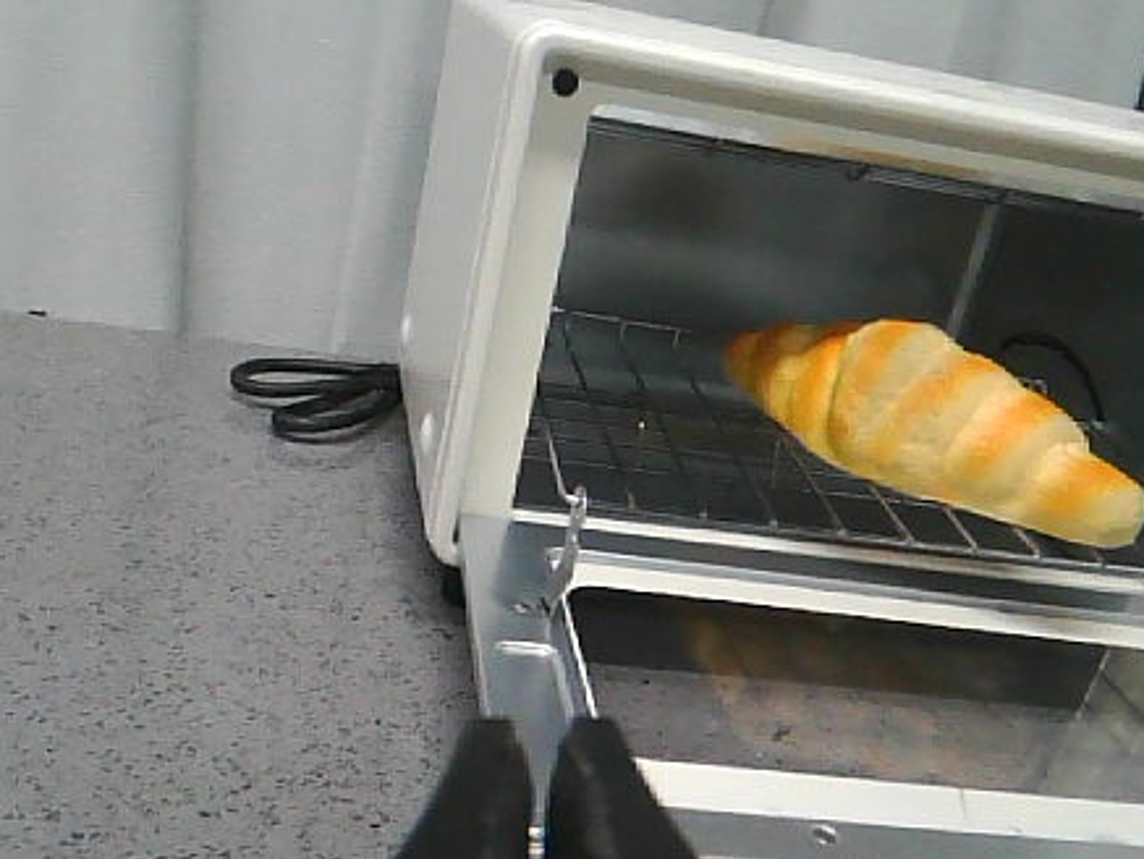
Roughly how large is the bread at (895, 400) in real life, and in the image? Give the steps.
Real size ≈ 14.9 cm
Opposite edges: (731, 346), (1133, 480)
Size in the image = √((1133 - 731)² + (480 - 346)²) = 424 px
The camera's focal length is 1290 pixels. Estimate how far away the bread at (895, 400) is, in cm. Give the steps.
Distance from the camera = focal length · real size / size in the image = 1290 · 14.9 / 424 = 45.3 cm
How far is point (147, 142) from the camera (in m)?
0.639
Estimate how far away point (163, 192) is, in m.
0.651
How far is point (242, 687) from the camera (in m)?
0.393
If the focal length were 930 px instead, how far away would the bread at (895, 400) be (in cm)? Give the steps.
Distance from the camera = focal length · real size / size in the image = 930 · 14.9 / 424 = 32.7 cm
